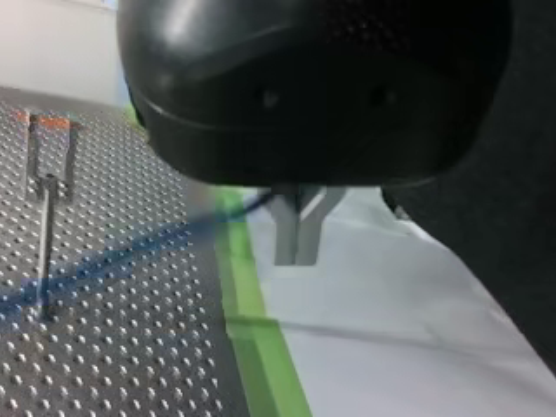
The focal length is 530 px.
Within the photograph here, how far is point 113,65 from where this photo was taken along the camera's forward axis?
47.07 inches

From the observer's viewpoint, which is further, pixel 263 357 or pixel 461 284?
pixel 461 284

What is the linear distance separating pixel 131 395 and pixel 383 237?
1.415ft

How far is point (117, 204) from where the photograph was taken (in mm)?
574

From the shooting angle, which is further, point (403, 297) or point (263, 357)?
point (403, 297)

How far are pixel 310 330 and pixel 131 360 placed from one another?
0.554 feet

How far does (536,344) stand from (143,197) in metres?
0.471

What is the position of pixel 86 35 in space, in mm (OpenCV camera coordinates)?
(-422, -380, 1161)

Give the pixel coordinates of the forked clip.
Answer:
(49, 157)

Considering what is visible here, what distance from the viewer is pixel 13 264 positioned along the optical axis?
1.468 ft

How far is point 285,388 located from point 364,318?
144mm

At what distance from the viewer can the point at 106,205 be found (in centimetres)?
56.7

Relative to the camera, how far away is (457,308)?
611 mm

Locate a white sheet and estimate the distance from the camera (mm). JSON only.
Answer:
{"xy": [403, 330], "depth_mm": 538}

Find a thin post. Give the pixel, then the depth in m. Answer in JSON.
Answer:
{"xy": [46, 235], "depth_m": 0.375}

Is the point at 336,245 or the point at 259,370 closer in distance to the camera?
the point at 259,370

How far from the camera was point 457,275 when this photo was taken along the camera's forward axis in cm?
68.3

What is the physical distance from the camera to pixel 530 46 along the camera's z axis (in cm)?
65.6

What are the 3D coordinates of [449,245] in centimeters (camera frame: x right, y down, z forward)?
(24.1, 5.3, 75.6)

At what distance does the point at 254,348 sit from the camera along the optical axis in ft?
1.463
